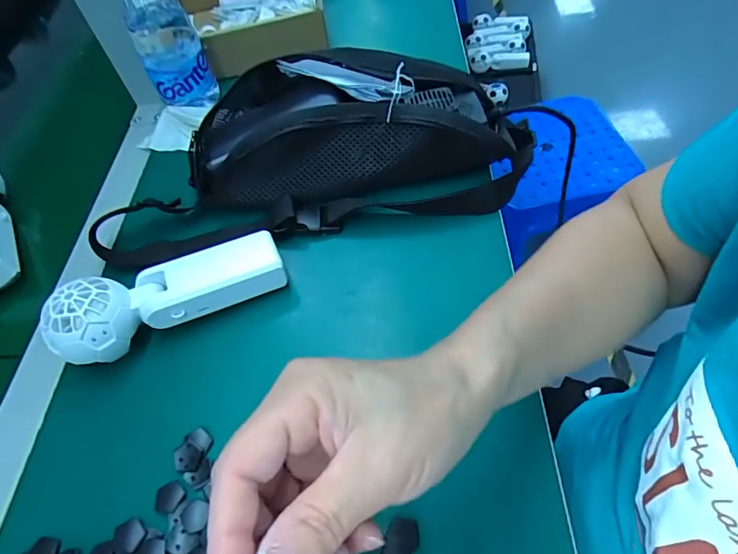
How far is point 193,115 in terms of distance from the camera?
51.9 cm

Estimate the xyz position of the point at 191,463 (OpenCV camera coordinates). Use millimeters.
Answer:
(-115, 120, 308)

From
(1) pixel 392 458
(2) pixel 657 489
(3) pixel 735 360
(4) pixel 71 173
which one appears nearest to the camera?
(1) pixel 392 458

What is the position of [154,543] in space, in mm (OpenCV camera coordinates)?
(-126, 157, 280)

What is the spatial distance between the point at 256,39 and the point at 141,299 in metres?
0.36

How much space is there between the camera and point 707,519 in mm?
191

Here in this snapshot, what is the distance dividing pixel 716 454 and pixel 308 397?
0.17 m

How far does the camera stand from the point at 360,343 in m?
0.35

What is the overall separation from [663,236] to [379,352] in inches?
7.51

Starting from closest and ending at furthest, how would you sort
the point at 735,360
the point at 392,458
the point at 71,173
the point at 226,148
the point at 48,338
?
the point at 392,458, the point at 735,360, the point at 48,338, the point at 226,148, the point at 71,173

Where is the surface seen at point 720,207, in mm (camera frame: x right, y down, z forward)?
(169, -33, 228)

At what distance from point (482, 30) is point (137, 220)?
57.54 inches

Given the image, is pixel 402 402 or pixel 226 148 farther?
pixel 226 148

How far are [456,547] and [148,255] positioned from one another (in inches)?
13.09

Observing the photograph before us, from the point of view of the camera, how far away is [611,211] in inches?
11.43

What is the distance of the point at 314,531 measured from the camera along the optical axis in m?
0.16

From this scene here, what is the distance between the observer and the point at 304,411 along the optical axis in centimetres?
17.0

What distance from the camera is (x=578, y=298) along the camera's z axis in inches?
10.22

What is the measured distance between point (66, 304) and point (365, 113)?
10.36 inches

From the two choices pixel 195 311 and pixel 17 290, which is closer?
pixel 195 311

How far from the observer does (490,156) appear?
40.8 centimetres

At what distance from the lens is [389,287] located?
0.37 meters

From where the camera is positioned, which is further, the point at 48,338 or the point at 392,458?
the point at 48,338
